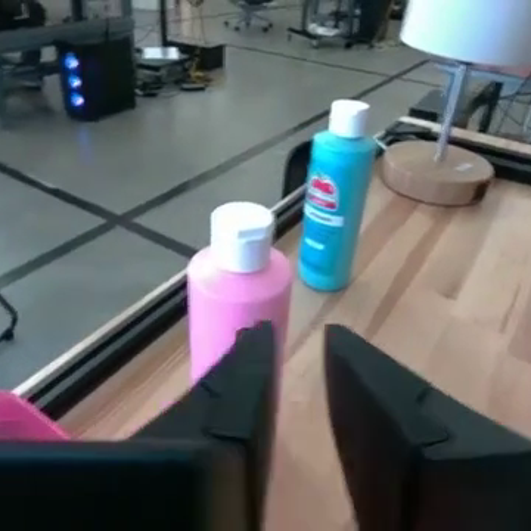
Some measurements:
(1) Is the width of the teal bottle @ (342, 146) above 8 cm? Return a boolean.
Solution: false
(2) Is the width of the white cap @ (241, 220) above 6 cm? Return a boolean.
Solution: false
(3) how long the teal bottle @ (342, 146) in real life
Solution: about 16.1 cm
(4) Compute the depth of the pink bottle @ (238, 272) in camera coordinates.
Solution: about 21.3 cm
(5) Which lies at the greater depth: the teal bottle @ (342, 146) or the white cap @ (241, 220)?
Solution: the teal bottle
